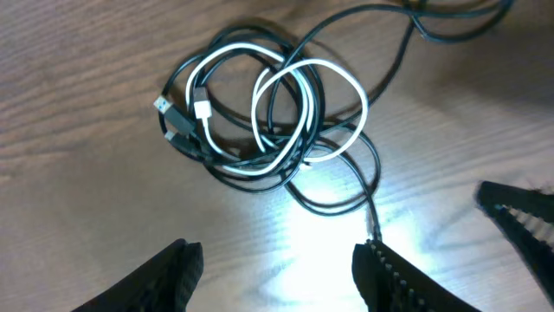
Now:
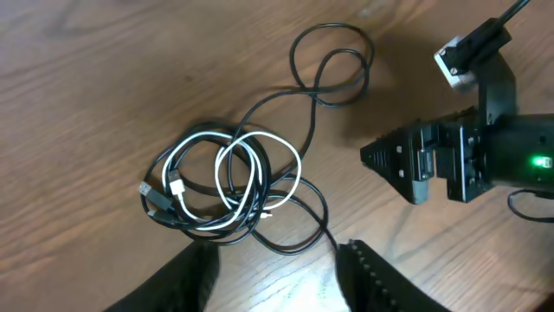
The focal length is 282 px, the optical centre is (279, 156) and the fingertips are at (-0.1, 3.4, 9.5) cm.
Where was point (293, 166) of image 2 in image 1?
[356, 114]
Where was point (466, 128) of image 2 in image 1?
out of view
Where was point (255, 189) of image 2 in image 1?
[300, 135]
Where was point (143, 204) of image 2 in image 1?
[160, 122]
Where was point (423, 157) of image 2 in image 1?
out of view
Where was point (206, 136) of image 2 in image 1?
[248, 50]
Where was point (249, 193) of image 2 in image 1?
[293, 143]
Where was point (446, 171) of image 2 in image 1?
out of view
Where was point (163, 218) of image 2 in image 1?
[182, 146]
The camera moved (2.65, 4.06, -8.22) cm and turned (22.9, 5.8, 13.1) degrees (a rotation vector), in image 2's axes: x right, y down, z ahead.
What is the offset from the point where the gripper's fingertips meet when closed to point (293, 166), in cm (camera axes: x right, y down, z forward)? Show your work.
In image 1: (356, 114)
Lens distortion: small
Without the rotation = (356, 114) rotated by (-22.9, -5.8, -13.1) degrees = (328, 214)
Shift in y = 214 − 166 = 48 px
Pixels from centre = 214 − 156 = 58 px
Depth = (focal length × move down − pixels from centre × move ahead) / shift = (282 × 4.06 − 58 × (-8.22)) / 48 = (1144.92 − (-476.76)) / 48 = 1621.68 / 48 = 33.8 cm
Right of the camera = (x − centre x) × depth / focal length = (293 − 279) × 33.8 / 282 = 1.7 cm
Down from the camera = (y − centre y) × depth / focal length = (166 − 156) × 33.8 / 282 = 1.2 cm
From the fingertips = (right, down, depth) − fingertips = (1.7, 1.2, 33.8) − (-0.1, 3.4, 9.5) = (1.8, -2.2, 24.3) cm
If I closed now, would that point be between the fingertips? no
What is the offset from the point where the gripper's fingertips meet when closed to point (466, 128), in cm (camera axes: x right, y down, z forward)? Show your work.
In image 1: out of view, so can't triangulate
Estimated depth ≈ 20.7 cm
Right of the camera ≈ 13.9 cm
Down from the camera ≈ -2.1 cm
From the fingertips = (right, down, depth) − fingertips = (13.9, -2.1, 20.7) − (-0.1, 3.4, 9.5) = (14.0, -5.5, 11.2) cm
If I closed now, would that point be between the fingertips? no
